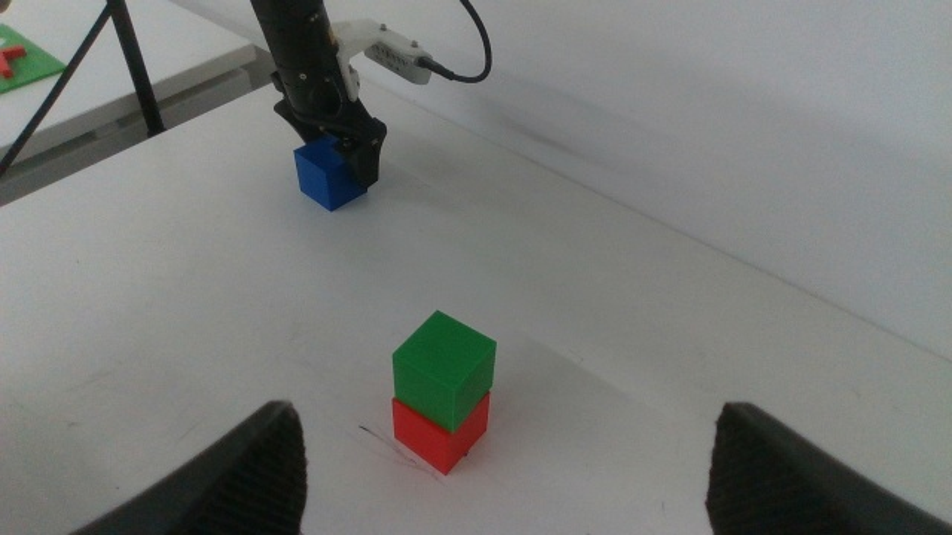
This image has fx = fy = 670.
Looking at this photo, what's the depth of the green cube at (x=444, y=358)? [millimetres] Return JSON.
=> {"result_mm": 432}
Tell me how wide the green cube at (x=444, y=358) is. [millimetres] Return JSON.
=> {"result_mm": 65}
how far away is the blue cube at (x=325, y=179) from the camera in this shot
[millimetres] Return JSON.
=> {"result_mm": 653}
